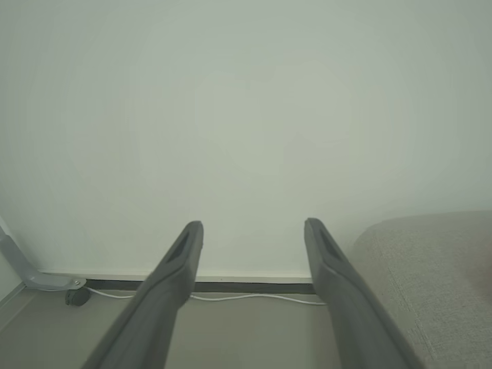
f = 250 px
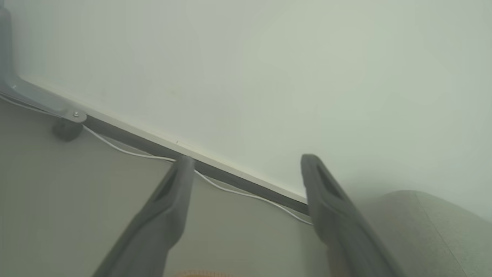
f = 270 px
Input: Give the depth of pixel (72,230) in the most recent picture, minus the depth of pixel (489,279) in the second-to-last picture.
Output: 0.262 m
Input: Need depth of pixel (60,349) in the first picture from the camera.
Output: 0.620 m
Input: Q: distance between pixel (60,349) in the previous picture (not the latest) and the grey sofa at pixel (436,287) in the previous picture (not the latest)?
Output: 0.846 m
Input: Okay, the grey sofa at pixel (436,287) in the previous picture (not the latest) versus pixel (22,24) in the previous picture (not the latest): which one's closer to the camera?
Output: The grey sofa at pixel (436,287) in the previous picture (not the latest)
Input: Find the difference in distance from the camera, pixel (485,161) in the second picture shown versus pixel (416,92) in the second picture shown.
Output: 0.114 m
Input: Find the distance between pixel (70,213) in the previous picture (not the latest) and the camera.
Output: 0.692 m
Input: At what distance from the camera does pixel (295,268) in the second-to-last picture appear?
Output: 0.680 m
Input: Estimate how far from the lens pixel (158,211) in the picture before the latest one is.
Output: 0.650 m
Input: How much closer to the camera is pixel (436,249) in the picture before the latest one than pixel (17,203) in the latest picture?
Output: 0.184 m
